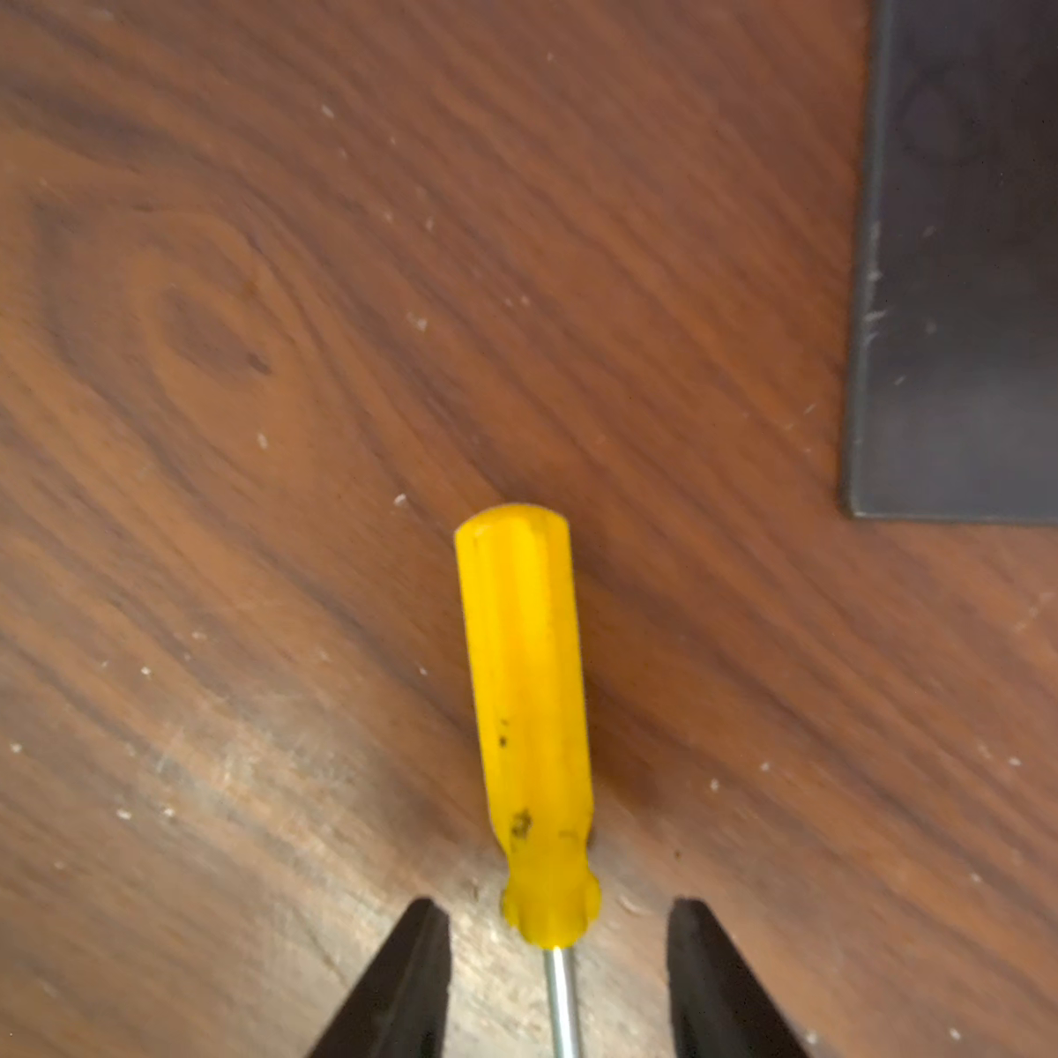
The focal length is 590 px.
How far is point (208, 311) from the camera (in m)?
0.10
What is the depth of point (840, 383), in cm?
10.7
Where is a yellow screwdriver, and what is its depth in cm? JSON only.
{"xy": [510, 541], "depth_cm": 8.9}
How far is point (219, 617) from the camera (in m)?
0.10
